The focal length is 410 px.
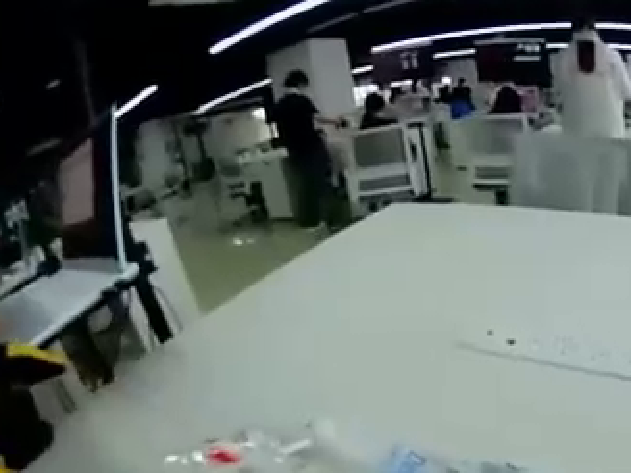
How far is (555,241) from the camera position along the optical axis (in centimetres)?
67.5

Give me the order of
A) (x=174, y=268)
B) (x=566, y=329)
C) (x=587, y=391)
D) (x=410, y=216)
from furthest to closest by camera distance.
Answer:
(x=174, y=268), (x=410, y=216), (x=566, y=329), (x=587, y=391)

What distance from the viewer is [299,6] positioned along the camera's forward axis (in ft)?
13.96

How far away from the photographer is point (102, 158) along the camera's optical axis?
550 millimetres

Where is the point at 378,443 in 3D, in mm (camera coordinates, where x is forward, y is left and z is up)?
(330, -54, -188)

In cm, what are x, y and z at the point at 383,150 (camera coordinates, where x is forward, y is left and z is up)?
(282.6, -46.9, 62.2)

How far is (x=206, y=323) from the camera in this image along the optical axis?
67.1 centimetres

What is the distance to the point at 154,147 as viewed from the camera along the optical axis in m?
5.54

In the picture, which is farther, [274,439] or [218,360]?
[218,360]

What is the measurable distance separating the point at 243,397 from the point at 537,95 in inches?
124.89

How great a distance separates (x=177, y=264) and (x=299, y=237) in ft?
5.77

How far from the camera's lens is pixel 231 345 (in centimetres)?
57.7

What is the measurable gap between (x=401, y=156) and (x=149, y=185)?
4057mm

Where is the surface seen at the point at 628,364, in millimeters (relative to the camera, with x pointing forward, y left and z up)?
(322, -334, -122)

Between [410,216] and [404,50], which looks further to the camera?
[404,50]

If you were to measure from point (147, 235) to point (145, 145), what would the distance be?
162.08 inches

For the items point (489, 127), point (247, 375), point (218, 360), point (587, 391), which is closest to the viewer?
point (587, 391)

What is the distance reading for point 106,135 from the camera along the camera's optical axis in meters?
0.54

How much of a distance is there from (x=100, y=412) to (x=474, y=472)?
0.50 metres

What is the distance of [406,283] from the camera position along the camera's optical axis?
637 millimetres

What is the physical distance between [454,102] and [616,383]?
5.30 m

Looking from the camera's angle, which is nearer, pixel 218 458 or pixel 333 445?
pixel 218 458

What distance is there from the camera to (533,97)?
107.18 inches
